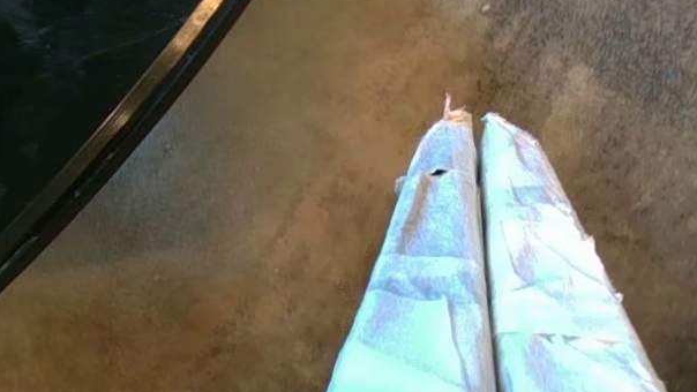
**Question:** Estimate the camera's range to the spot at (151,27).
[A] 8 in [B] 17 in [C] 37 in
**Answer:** A

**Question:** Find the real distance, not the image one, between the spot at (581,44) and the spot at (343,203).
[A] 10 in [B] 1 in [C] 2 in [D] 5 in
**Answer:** A

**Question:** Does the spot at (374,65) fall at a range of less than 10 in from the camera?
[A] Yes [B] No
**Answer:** B

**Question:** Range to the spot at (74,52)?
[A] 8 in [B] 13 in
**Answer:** A

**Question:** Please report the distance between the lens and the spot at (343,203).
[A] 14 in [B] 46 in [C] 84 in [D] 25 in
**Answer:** D

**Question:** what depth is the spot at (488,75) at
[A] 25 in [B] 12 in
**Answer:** A

